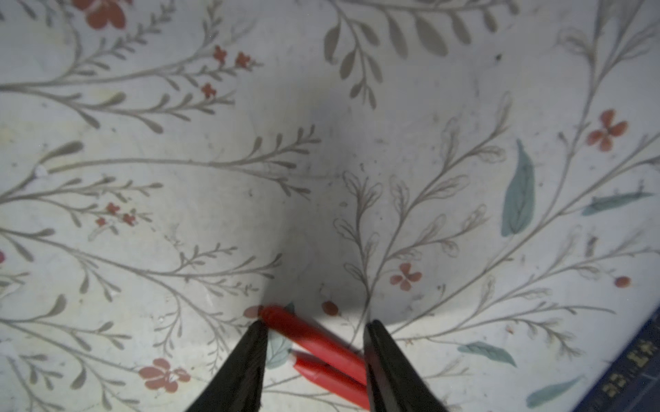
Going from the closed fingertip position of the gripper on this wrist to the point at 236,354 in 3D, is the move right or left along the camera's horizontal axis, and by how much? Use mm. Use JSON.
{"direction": "left", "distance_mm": 27}

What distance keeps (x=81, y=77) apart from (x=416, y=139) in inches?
4.08

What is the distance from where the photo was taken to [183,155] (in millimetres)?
75

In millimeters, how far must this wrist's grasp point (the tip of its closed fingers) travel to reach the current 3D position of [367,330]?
19

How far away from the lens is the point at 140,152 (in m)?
0.073

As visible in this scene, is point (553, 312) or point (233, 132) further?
point (553, 312)

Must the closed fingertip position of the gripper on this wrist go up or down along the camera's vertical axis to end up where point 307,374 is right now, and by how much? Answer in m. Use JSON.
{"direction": "down", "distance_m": 0.020}

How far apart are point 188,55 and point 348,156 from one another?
5.5cm

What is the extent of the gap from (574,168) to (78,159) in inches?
6.79

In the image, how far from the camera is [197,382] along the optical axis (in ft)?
0.330

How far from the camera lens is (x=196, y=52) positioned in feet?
0.220

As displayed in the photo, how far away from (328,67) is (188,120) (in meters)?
0.046

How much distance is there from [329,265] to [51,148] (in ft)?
0.316

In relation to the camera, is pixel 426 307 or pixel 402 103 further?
pixel 426 307

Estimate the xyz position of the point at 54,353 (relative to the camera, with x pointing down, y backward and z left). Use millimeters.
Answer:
(56, -91, 105)

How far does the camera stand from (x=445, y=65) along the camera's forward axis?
0.241ft

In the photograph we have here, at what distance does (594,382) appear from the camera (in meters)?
0.121

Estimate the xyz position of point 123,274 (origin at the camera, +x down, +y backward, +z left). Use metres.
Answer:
(0.025, -0.084, 0.071)

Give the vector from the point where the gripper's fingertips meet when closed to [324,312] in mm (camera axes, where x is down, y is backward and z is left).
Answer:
(-8, -1, -1)

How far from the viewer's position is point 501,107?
79 millimetres

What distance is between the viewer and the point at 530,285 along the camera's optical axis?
101 millimetres

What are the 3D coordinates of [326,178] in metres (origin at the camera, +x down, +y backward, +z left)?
(-0.008, -0.080, -0.002)

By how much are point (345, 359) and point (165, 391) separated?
0.079 metres

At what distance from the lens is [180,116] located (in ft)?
0.234

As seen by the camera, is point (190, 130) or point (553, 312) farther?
point (553, 312)
